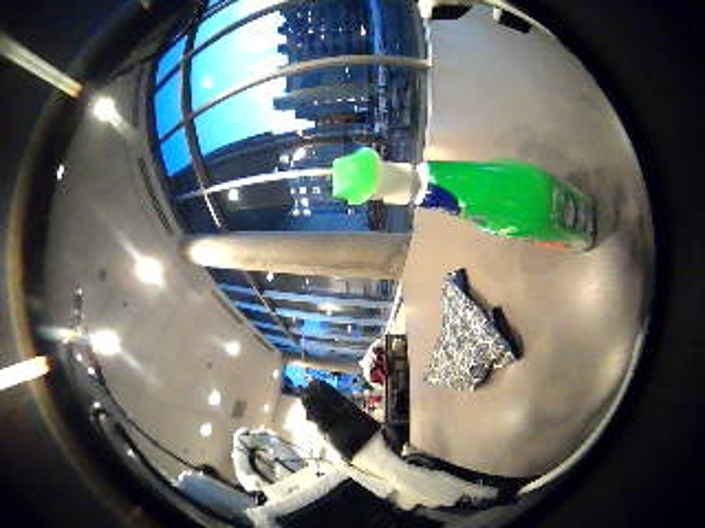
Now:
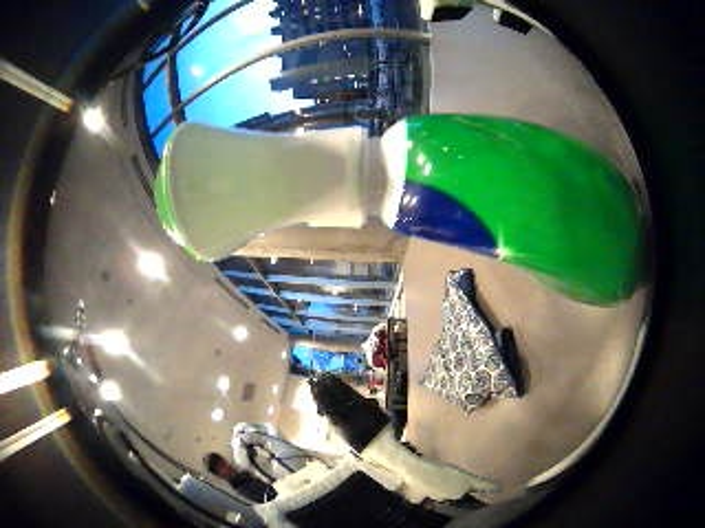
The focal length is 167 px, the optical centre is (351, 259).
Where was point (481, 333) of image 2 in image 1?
[475, 315]
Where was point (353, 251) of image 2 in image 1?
[352, 268]
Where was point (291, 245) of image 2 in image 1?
[291, 260]
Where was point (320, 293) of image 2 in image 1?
[315, 312]
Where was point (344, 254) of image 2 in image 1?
[343, 269]
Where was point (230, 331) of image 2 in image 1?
[223, 345]
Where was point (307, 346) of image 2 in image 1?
[300, 366]
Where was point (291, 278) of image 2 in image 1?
[287, 295]
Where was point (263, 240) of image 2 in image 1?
[262, 253]
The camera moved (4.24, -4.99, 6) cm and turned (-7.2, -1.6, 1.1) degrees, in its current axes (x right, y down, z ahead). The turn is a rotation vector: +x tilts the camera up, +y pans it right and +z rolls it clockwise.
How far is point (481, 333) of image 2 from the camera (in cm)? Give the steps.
In image 1: (475, 315)
Lens distortion: too large to triangulate
Estimated depth ≈ 21.3 cm
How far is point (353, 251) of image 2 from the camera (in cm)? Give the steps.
In image 1: (352, 268)
Lens distortion: small
Corrected for the turn = (352, 268) rotated by (7.2, 1.6, -1.1) degrees = (357, 247)
Shift in x = 357 - 353 = 4 px, too small to triangulate
Estimated depth ≈ 188.6 cm
